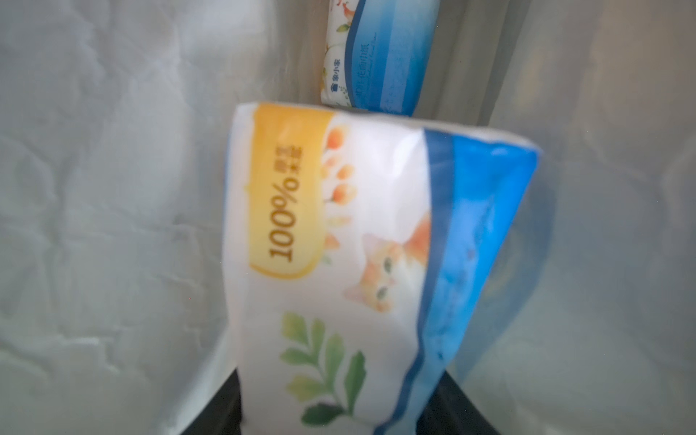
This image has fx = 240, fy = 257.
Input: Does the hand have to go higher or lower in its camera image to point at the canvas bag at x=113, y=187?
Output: up
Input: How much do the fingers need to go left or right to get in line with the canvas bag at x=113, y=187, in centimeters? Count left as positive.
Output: +6.2
